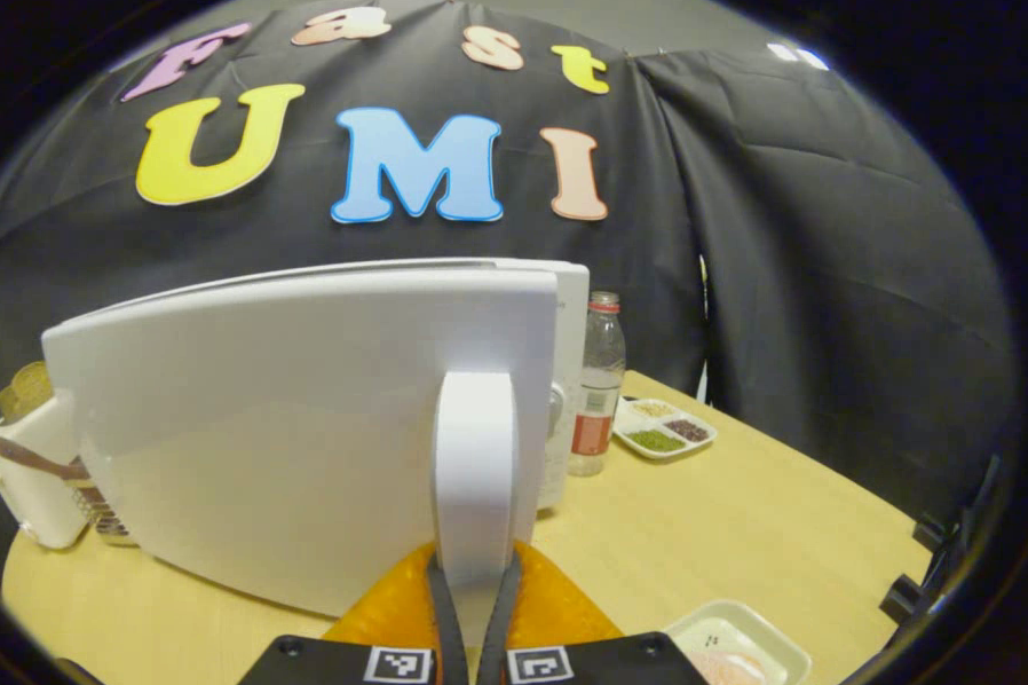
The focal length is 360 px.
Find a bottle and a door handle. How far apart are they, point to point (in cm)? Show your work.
Bottle: pixel (596, 386), depth: about 35.8 cm
Door handle: pixel (475, 478), depth: about 8.9 cm
Offset in the image plane: about 13.1 cm
Depth offset = 35.8 - 8.9 = 26.9 cm
Total distance = sqrt(offset in the image plane^2 + depth offset^2) = sqrt(13.1^2 + 26.9^2) = 29.9 cm
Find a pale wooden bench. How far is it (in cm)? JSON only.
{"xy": [746, 524], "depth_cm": 29.6}
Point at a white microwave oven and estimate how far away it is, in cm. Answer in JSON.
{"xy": [289, 433], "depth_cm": 11.4}
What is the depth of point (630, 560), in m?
0.281
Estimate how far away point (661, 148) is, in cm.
75.9
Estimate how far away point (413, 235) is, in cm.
68.0
